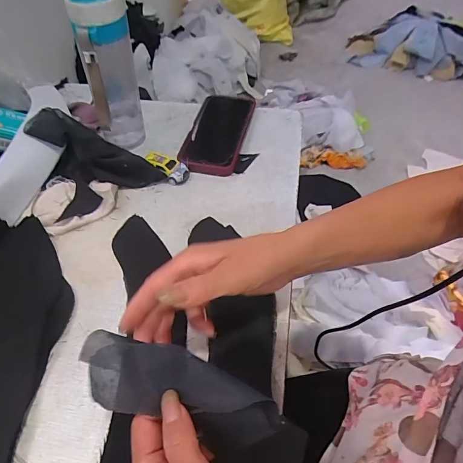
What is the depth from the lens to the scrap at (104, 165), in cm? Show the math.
Opposite edges: (56, 218), (167, 179)
Physical span across the line of sight ≈ 15.6 cm
Span in pixels = √((167 − 56)² + (218 − 179)²) = 118 px
Focal length ≈ 370 px
Depth = focal length × physical span / span in pixels = 370 × 15.6 / 118 = 48.9 cm
